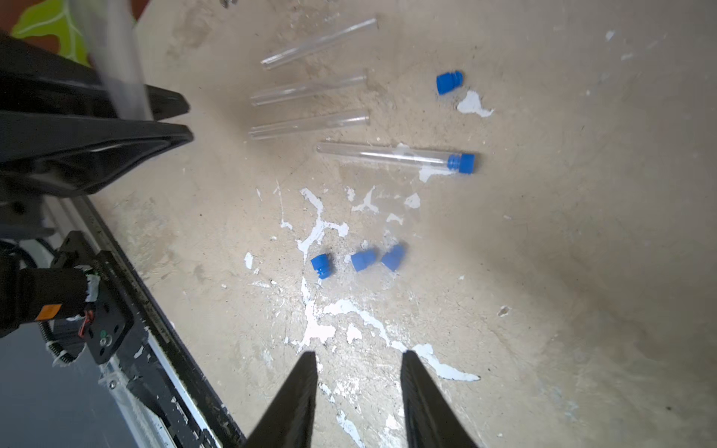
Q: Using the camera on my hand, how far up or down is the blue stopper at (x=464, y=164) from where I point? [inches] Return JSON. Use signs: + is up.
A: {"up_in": 1.4}
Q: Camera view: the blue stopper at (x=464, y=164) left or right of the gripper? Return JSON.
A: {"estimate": "right"}
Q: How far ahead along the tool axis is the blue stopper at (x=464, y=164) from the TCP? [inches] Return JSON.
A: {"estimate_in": 5.8}
